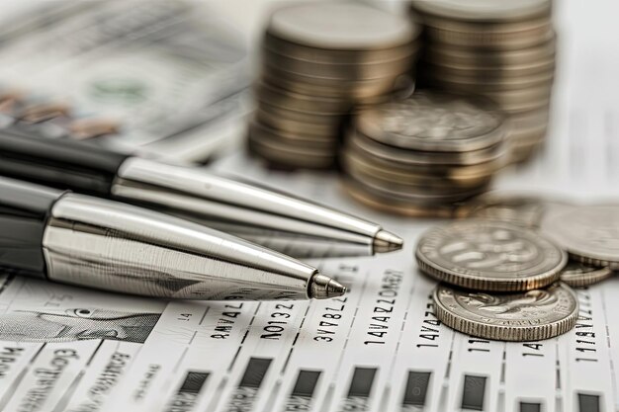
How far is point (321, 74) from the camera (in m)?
0.35
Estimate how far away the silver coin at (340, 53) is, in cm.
34.1
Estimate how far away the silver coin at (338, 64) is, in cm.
34.2
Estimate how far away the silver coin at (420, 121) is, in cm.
33.6
